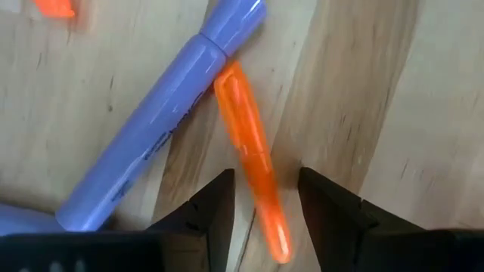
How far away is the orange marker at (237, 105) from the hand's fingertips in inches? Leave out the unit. 1.7
